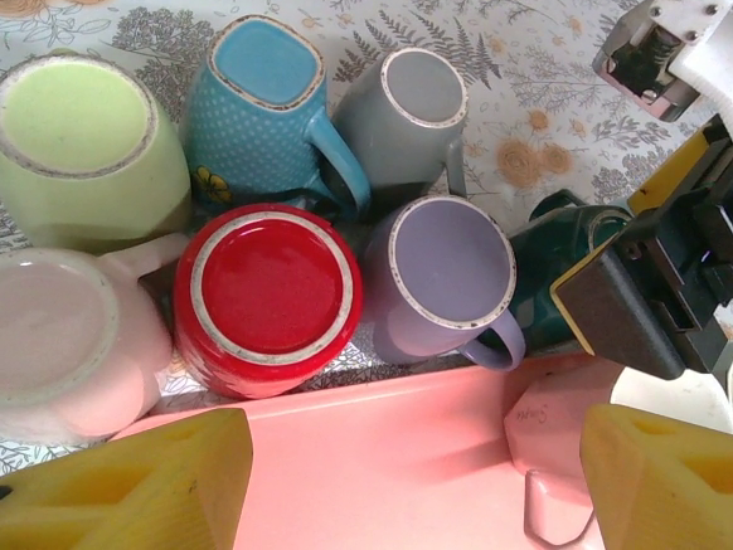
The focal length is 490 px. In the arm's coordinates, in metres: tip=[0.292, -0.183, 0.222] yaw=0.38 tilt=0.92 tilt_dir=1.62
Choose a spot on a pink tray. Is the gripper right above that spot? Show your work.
Pink tray: at (379, 451)
Where the gripper would land: (269, 447)
Offset right in the image ≈ 0.064 m
Offset up in the image ≈ -0.003 m
Image right, in the arm's axes = (cos(yaw), sin(yaw)) = (cos(0.38), sin(0.38)) = (0.929, 0.371)
Image up, in the arm's axes = (-sin(yaw), cos(yaw)) = (-0.371, 0.929)
Move = offset right × image right + offset up × image up = 0.064 × (0.929, 0.371) + (-0.003) × (-0.371, 0.929) = (0.061, 0.021) m
New position = tip + move = (0.292, -0.183) + (0.061, 0.021) = (0.353, -0.162) m
Distance to move = √(0.061² + 0.021²) = 0.065 m
Lined up (within 0.02 m)? 0.065 ≥ 0.02, so no
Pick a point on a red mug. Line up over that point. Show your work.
Red mug: at (267, 297)
Where the gripper would land: (269, 447)
Offset right in the image ≈ -0.017 m
Offset up in the image ≈ 0.059 m
Image right, in the arm's axes = (cos(yaw), sin(yaw)) = (cos(0.38), sin(0.38)) = (0.929, 0.371)
Image up, in the arm's axes = (-sin(yaw), cos(yaw)) = (-0.371, 0.929)
Move = offset right × image right + offset up × image up = -0.017 × (0.929, 0.371) + 0.059 × (-0.371, 0.929) = (-0.038, 0.049) m
New position = tip + move = (0.292, -0.183) + (-0.038, 0.049) = (0.254, -0.134) m
Distance to move = √((-0.038)² + 0.049²) = 0.062 m
Lined up to begin with (within 0.02 m)? 0.062 ≥ 0.02, so no
